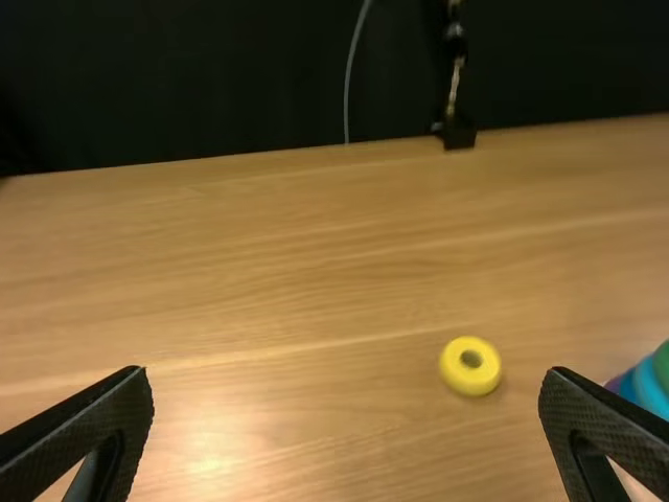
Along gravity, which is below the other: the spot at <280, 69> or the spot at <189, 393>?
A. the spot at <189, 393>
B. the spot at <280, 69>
A.
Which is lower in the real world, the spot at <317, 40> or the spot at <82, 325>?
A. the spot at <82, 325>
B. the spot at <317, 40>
A.
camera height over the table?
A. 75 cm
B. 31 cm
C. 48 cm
B.
